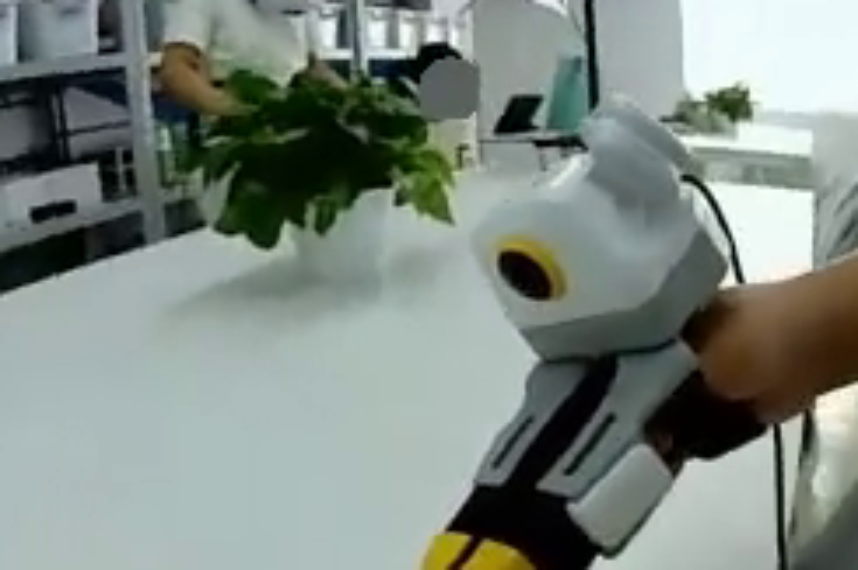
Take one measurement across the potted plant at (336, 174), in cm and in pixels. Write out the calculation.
Physical span ≈ 32.6 cm
Edge pixels: (201, 174), (450, 174)
Span in pixels = 450 − 201 = 249 px
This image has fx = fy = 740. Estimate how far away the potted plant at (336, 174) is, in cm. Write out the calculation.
Distance = focal length × physical span / span in pixels = 740 × 32.6 / 249 = 96.9 cm
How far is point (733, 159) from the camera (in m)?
3.389
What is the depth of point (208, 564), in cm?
42.3
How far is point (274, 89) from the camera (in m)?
0.964
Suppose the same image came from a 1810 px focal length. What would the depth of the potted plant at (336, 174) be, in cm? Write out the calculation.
Distance = focal length × physical span / span in pixels = 1810 × 32.6 / 249 = 237.0 cm
